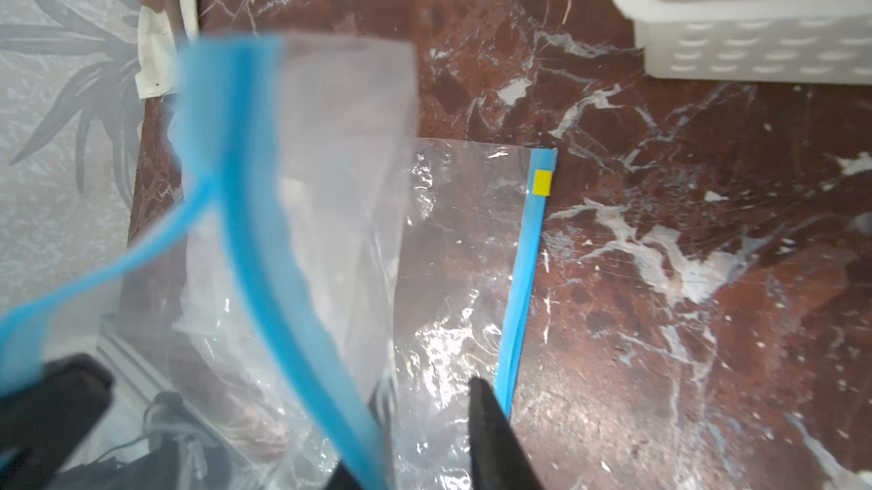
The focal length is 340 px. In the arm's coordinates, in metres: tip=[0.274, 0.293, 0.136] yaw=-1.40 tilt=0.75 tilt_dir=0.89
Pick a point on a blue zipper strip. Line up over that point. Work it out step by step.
Blue zipper strip: pixel (543, 156)
Spot straight below the gripper: (543, 303)
Offset right in the picture ≈ 0.003 m
Offset up in the picture ≈ 0.082 m
Picture right, in the arm's axes = (cos(yaw), sin(yaw)) = (cos(-1.40), sin(-1.40)) = (0.170, -0.985)
Picture up, in the arm's axes = (-sin(yaw), cos(yaw)) = (0.985, 0.170)
Move = offset right × picture right + offset up × picture up = 0.003 × (0.170, -0.985) + 0.082 × (0.985, 0.170) = (0.081, 0.011) m
Target = tip + move = (0.274, 0.293) + (0.081, 0.011) = (0.355, 0.304) m
Distance to move = √(0.081² + 0.011²) = 0.082 m
Already lined up (within 0.02 m)? 0.082 ≥ 0.02, so no
